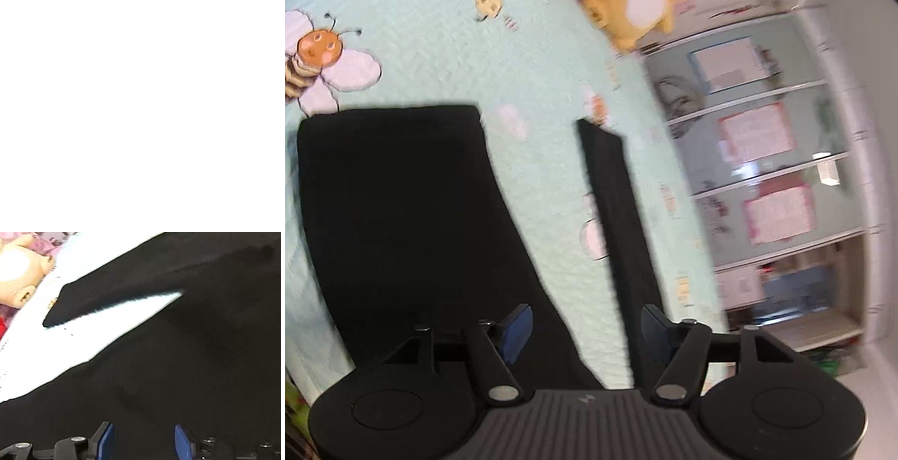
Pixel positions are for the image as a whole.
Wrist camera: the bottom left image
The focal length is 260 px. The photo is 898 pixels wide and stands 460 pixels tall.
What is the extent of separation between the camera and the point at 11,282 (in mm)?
1238

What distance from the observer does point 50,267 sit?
4.492ft

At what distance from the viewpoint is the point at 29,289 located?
4.217 feet

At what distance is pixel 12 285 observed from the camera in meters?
1.243

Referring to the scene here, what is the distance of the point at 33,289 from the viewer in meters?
1.299

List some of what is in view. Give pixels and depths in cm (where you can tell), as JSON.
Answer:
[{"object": "trousers", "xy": [265, 349]}, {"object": "yellow plush toy", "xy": [1, 270], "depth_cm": 122.0}]

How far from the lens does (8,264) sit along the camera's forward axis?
124.2 centimetres
